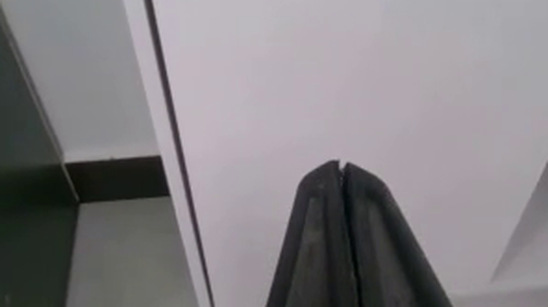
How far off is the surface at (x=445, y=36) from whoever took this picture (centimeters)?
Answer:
36.5 centimeters
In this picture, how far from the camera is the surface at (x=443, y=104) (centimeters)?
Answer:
40.7 centimeters
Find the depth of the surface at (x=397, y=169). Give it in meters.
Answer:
0.448 meters
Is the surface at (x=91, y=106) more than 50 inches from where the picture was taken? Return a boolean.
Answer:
false
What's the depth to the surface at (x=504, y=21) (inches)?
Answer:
14.3 inches
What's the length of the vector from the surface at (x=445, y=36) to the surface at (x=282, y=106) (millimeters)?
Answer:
109 millimeters
